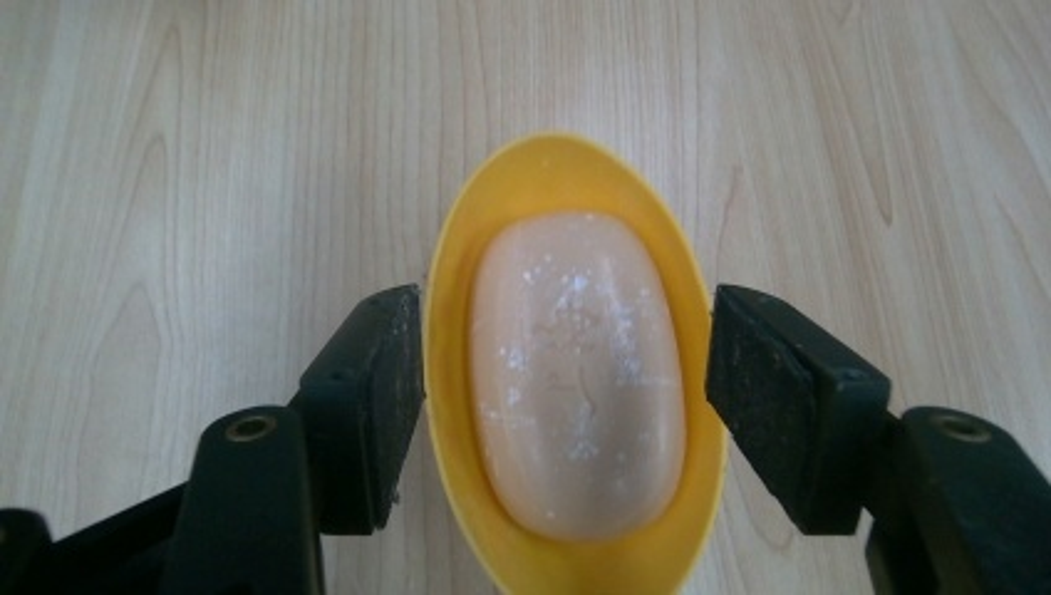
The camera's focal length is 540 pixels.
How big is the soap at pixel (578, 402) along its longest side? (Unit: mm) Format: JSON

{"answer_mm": 86}

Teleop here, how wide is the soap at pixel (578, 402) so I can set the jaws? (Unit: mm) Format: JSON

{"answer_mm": 54}

